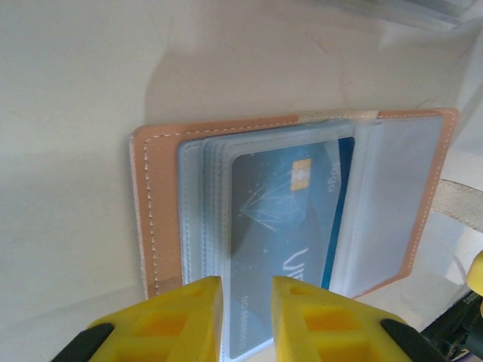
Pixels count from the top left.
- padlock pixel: no padlock visible
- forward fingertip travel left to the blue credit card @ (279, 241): 0.02m
